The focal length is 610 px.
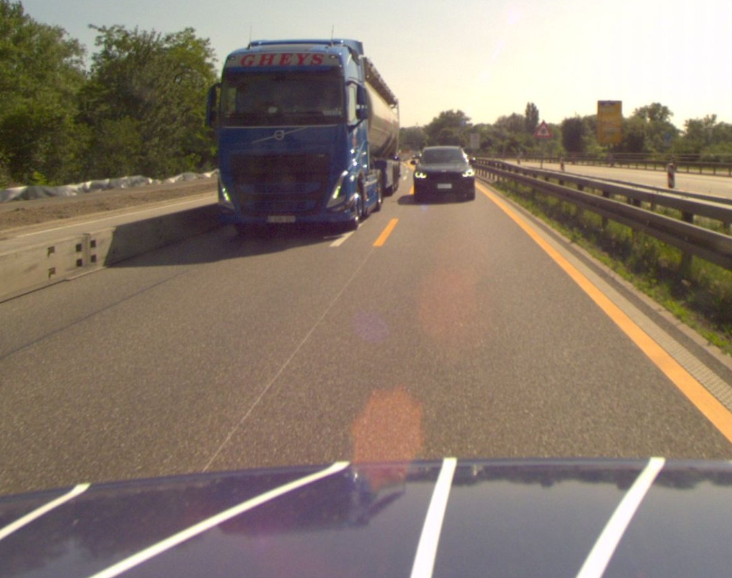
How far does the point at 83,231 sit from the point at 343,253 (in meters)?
7.77

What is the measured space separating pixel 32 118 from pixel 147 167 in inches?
458

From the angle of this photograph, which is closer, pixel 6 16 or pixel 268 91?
pixel 268 91

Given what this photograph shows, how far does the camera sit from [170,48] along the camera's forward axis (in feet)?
125

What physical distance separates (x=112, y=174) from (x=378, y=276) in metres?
28.1

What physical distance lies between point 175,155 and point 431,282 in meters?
39.0

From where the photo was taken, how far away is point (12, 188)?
81.9 ft

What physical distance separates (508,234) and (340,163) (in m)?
3.54

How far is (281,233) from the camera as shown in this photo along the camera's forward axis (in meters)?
13.2

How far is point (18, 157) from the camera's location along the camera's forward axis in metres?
26.4

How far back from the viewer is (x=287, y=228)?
11197 millimetres

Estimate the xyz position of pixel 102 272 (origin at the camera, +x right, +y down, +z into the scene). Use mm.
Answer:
(-3615, -320, 9347)

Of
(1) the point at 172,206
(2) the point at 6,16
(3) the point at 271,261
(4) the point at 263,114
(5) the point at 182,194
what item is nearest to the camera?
(3) the point at 271,261

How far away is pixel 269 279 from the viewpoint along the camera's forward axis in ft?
28.2

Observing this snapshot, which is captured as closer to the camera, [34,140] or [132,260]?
[132,260]

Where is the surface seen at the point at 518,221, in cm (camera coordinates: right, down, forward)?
(352, -151, 1372)

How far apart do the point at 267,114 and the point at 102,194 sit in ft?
49.0

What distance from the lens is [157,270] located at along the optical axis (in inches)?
393

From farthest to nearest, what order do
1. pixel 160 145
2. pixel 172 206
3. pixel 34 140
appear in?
1. pixel 160 145
2. pixel 34 140
3. pixel 172 206

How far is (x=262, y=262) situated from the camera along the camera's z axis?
394 inches

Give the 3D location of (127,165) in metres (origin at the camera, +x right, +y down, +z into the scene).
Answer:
(-12.14, -6.57, 33.25)

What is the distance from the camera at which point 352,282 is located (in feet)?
26.6

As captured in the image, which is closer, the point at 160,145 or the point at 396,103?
the point at 396,103
